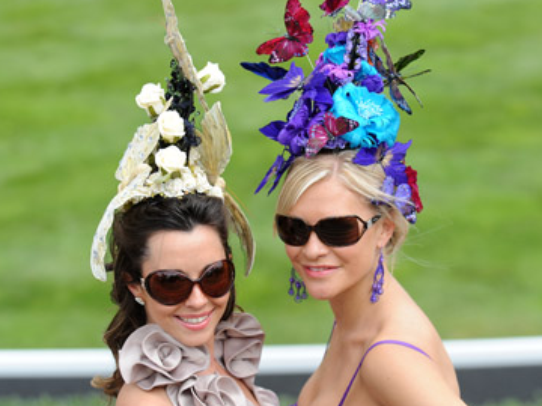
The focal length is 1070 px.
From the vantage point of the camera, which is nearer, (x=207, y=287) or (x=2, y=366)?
(x=207, y=287)

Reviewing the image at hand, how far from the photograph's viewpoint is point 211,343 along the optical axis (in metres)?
3.41

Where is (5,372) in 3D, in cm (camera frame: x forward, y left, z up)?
(647, 160, -102)

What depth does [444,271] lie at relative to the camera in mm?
10844

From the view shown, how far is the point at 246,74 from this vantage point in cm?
1474

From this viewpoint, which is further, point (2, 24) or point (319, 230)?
point (2, 24)

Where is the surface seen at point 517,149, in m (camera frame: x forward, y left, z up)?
(12.82, -2.96, 0.64)

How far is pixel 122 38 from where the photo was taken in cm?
1544

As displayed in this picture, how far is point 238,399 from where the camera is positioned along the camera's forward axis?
10.7 feet

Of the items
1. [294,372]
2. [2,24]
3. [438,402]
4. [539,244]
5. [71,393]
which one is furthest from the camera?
[2,24]

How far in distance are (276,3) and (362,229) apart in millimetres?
13264

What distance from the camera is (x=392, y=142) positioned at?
3.31m

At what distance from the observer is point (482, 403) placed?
7141 mm

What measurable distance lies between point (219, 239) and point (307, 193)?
305 millimetres

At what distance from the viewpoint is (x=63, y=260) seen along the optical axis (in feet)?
36.7

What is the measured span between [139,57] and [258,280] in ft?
18.1

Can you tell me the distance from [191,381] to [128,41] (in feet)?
41.6

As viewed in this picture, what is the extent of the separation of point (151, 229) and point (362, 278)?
2.28ft

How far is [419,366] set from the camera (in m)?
3.08

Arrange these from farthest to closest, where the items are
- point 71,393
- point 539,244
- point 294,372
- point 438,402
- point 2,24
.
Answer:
point 2,24 > point 539,244 > point 71,393 > point 294,372 > point 438,402

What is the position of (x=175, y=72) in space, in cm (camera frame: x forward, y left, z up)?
(326, 29, 39)

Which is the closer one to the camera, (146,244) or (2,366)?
(146,244)

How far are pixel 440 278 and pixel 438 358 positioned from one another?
7602 mm
